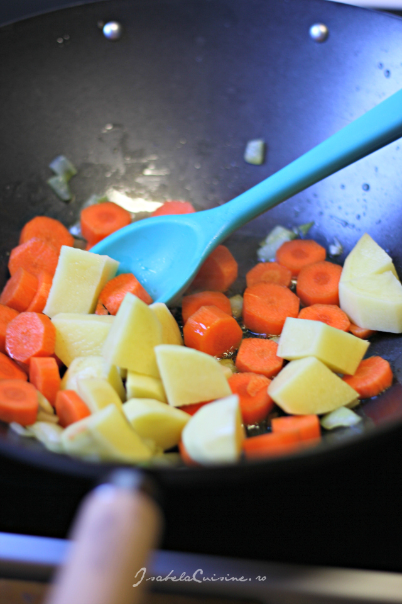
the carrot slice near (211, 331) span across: 24 millimeters
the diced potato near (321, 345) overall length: 33 millimeters
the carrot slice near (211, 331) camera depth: 264 millimeters
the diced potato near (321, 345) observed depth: 244 millimeters
